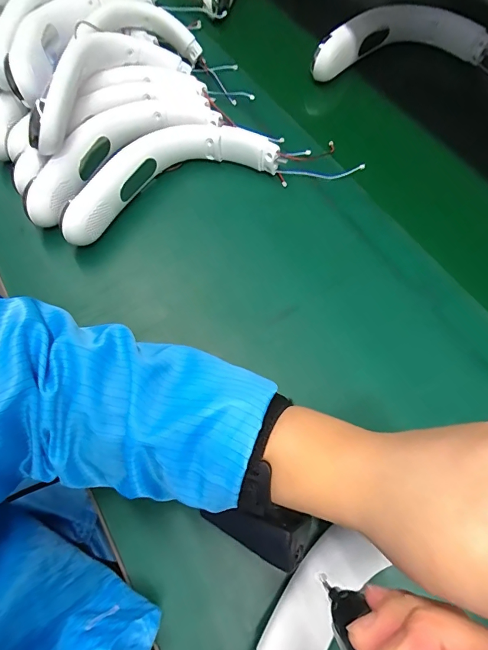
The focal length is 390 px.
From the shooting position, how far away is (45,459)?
252mm

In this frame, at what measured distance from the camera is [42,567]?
0.241m

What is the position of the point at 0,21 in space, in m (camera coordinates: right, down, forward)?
(-0.260, -0.324, 0.410)

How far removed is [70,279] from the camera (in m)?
0.412

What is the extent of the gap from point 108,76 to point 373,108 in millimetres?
415

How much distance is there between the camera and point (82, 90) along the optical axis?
1.425ft

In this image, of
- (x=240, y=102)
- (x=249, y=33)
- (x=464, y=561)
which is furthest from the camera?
(x=249, y=33)

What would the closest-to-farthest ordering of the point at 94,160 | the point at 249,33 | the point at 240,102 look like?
the point at 94,160 < the point at 240,102 < the point at 249,33

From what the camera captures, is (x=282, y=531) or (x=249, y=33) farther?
(x=249, y=33)

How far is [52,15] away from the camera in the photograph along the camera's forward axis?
0.460 meters

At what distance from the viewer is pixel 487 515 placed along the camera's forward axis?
0.152 m

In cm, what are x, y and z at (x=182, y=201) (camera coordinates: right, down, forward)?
(-7.0, -14.0, 43.9)

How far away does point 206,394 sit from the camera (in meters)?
0.232

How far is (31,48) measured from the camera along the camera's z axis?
41.6 centimetres

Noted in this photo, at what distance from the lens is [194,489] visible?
22.5cm

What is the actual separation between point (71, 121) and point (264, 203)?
0.222 m

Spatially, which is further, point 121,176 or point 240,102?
point 240,102

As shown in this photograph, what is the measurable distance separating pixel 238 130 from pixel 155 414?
1.119ft

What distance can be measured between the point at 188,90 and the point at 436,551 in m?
0.497

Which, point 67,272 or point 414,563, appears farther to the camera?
point 67,272

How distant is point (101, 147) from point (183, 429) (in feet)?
1.208

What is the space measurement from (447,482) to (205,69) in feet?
1.873

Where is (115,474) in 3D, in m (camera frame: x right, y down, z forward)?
(-0.083, 0.097, 0.252)
